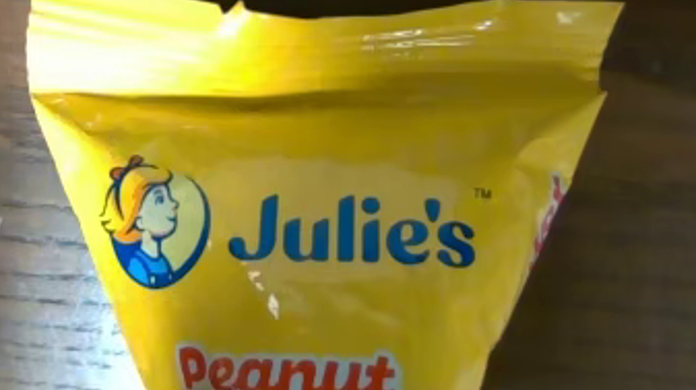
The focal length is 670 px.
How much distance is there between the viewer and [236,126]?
6.8cm

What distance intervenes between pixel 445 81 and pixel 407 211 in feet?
0.060

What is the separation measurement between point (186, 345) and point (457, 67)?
41mm

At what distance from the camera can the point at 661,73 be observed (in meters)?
0.087

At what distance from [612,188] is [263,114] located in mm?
50

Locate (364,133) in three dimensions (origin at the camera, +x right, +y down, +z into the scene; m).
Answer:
(0.002, -0.006, 0.067)

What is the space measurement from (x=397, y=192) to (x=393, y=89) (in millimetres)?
15

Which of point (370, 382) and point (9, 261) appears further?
point (9, 261)

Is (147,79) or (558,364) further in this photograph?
(558,364)

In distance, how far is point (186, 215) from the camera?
2.57 inches

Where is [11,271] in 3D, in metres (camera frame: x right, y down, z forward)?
(-0.056, 0.013, 0.107)

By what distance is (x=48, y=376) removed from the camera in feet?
0.366

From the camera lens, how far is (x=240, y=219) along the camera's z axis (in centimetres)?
6.4

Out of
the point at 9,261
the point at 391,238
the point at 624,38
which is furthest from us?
the point at 9,261

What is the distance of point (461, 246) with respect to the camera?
2.51 inches

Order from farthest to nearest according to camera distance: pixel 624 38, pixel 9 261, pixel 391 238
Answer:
1. pixel 9 261
2. pixel 624 38
3. pixel 391 238

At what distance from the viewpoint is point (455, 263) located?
6.4cm

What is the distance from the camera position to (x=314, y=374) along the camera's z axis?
2.49 inches

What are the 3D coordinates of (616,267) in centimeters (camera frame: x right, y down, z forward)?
(3.7, 1.0, 9.4)

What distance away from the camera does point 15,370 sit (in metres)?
0.112

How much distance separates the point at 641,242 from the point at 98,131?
71 mm

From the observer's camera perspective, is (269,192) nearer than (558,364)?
Yes
